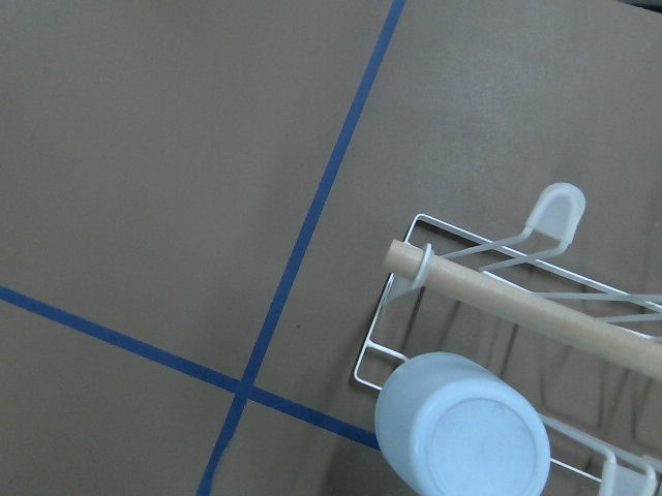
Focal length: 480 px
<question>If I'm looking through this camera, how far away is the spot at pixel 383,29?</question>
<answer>40.1 centimeters</answer>
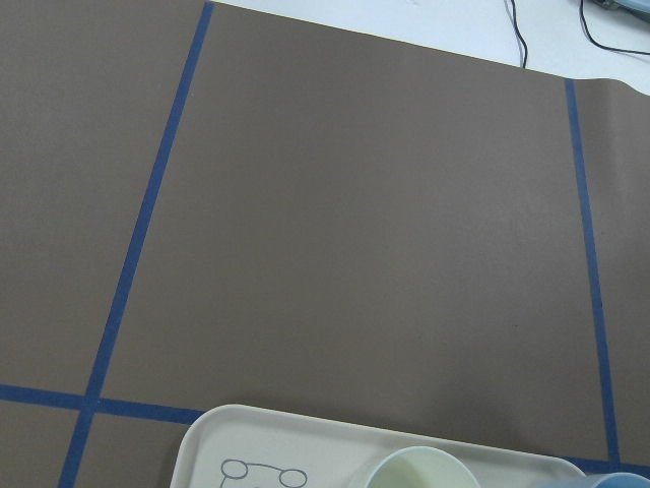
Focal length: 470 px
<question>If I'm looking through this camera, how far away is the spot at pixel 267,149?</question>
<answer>42.7 centimeters</answer>
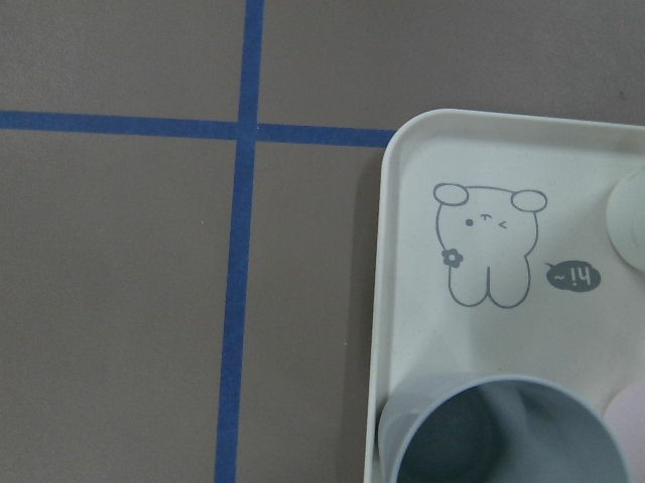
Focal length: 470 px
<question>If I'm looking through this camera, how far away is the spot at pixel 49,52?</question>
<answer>24.2 centimeters</answer>
